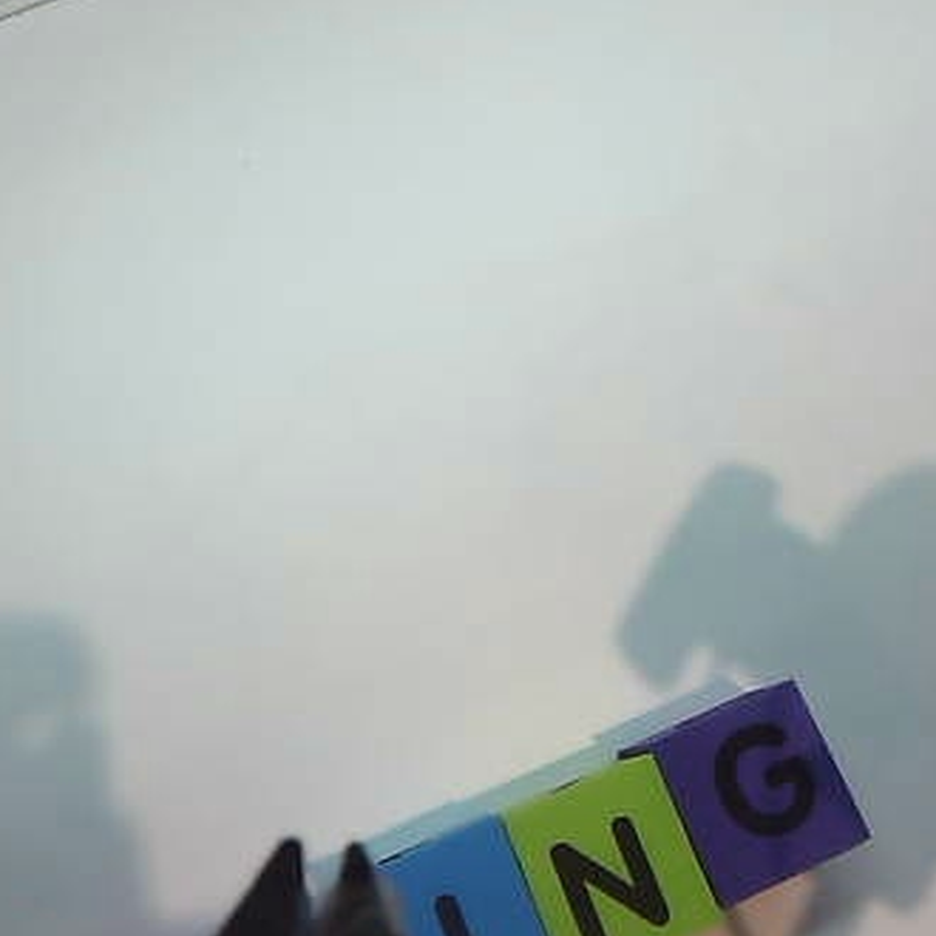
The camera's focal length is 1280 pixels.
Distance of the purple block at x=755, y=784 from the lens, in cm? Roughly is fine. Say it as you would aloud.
Thirty-nine centimetres.
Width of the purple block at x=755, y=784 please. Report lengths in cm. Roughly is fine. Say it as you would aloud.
Five centimetres.
